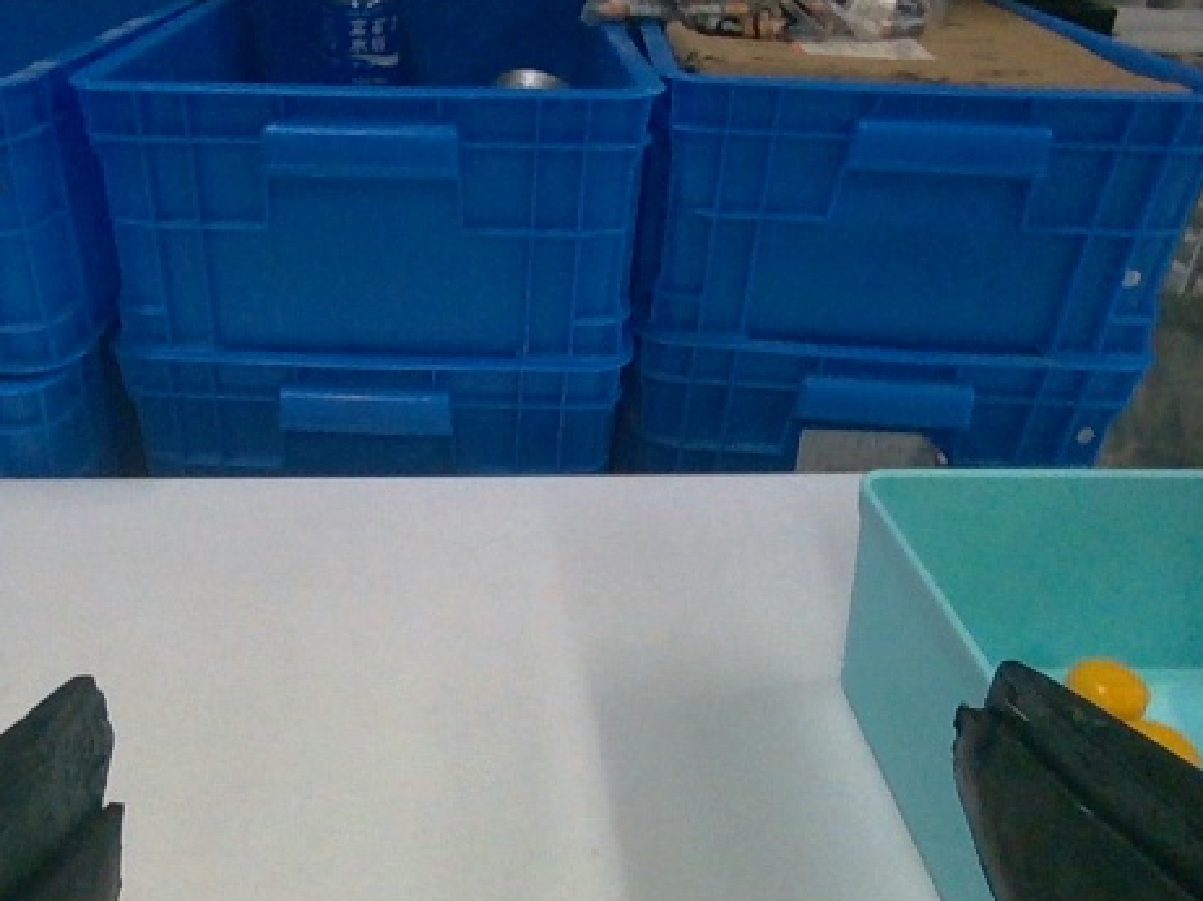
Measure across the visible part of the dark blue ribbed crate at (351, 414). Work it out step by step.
True size ≈ 29.6 cm
Edge pixels: (138, 410), (614, 420)
Size in pixels = √((614 - 138)² + (420 - 410)²) = 476 px
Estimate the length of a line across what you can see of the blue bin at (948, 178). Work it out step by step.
True size ≈ 30.3 cm
Edge pixels: (665, 167), (1198, 188)
Size in pixels = √((1198 - 665)² + (188 - 167)²) = 533 px
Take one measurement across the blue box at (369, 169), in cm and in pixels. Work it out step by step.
True size ≈ 29.2 cm
Edge pixels: (104, 167), (638, 172)
Size in pixels = √((638 - 104)² + (172 - 167)²) = 534 px
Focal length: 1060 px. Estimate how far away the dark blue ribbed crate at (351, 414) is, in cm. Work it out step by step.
Distance from the camera = focal length × true size / size in pixels = 1060 × 29.6 / 476 = 65.9 cm
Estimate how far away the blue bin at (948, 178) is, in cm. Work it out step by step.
Distance from the camera = focal length × true size / size in pixels = 1060 × 30.3 / 533 = 60.3 cm
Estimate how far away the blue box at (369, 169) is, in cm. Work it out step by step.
Distance from the camera = focal length × true size / size in pixels = 1060 × 29.2 / 534 = 58.0 cm
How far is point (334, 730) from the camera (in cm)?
43.9
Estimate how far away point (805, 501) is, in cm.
58.7
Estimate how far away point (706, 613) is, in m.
0.505
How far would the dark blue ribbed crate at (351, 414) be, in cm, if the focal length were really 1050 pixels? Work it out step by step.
Distance from the camera = focal length × true size / size in pixels = 1050 × 29.6 / 476 = 65.3 cm
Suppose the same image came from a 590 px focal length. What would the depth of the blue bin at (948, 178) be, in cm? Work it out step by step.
Distance from the camera = focal length × true size / size in pixels = 590 × 30.3 / 533 = 33.5 cm
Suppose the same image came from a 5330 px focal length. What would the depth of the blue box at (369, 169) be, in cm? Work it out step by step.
Distance from the camera = focal length × true size / size in pixels = 5330 × 29.2 / 534 = 291.5 cm
